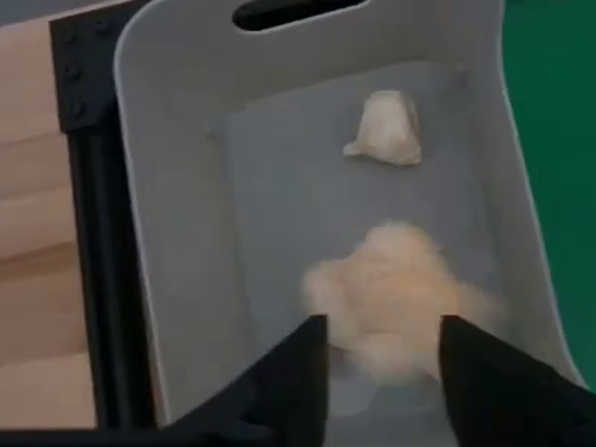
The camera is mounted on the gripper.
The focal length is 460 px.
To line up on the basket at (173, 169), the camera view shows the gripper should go up.
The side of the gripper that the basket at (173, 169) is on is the left.
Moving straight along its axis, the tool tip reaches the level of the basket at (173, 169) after 101 millimetres.
